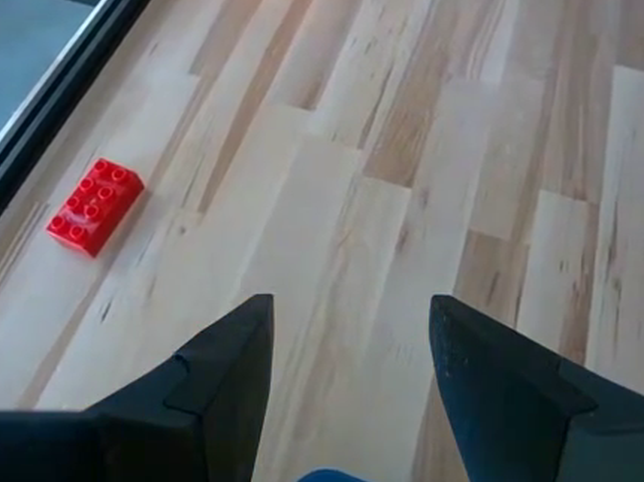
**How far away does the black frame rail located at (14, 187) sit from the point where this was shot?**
0.345 m

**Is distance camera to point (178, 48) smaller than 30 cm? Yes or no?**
no

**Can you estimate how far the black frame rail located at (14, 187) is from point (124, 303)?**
0.130 m

